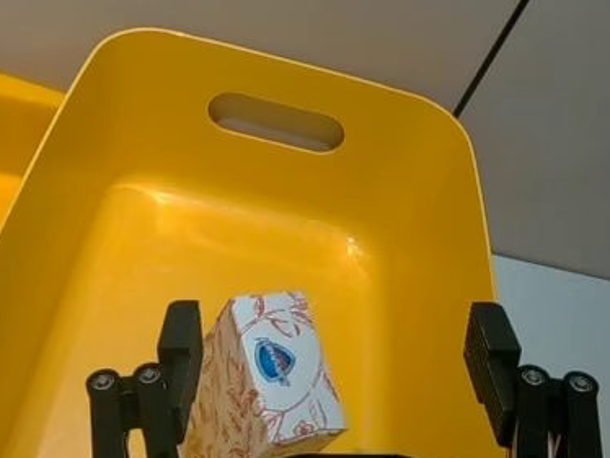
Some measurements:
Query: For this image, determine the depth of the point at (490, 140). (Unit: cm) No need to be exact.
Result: 38 cm
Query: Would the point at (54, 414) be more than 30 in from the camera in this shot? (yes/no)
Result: no
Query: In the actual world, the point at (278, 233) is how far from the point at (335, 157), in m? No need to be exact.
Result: 0.07 m
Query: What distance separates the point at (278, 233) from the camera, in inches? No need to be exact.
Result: 16 in
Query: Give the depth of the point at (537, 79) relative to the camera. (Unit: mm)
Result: 338 mm
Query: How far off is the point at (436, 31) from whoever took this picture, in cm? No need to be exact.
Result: 32 cm
